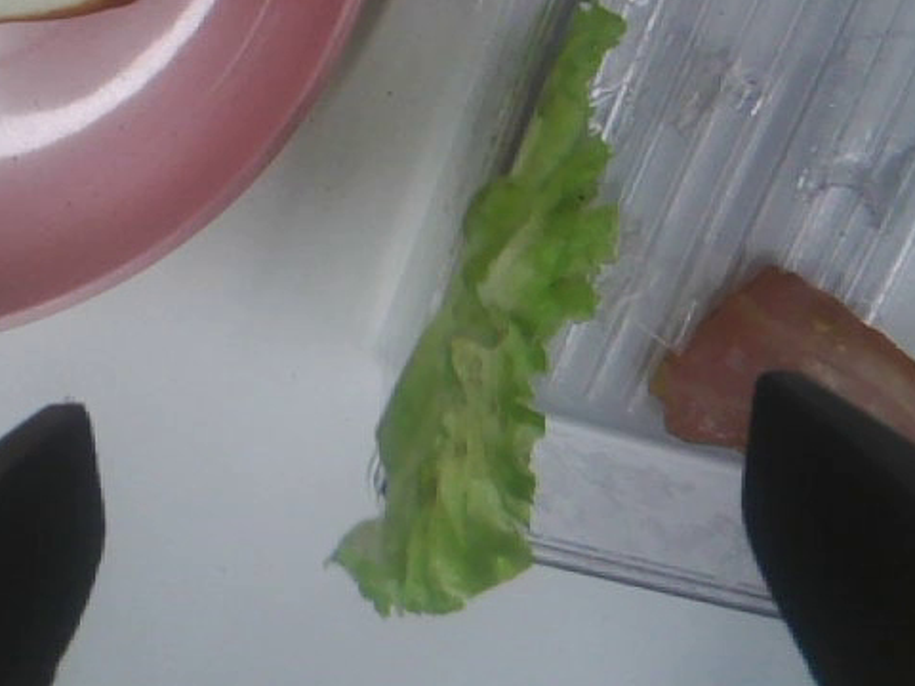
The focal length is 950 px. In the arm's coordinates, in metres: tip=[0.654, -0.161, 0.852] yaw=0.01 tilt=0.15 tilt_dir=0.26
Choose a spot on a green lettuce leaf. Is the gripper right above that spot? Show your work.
Green lettuce leaf: at (534, 292)
Going straight down, the gripper lands at: (329, 201)
Error right in the image ≈ 0.046 m
Error up in the image ≈ -0.019 m
Image right, in the arm's axes = (cos(yaw), sin(yaw)) = (cos(0.01), sin(0.01)) = (1.000, 0.010)
Image up, in the arm's axes = (-sin(yaw), cos(yaw)) = (-0.010, 1.000)
Move = error right × image right + error up × image up = 0.046 × (1.000, 0.010) + (-0.019) × (-0.010, 1.000) = (0.046, -0.019) m
Target = tip + move = (0.654, -0.161) + (0.046, -0.019) = (0.700, -0.180) m
Length of the move = √(0.046² + (-0.019)²) = 0.050 m
Lined up (within 0.02 m)? 0.050 ≥ 0.02, so no
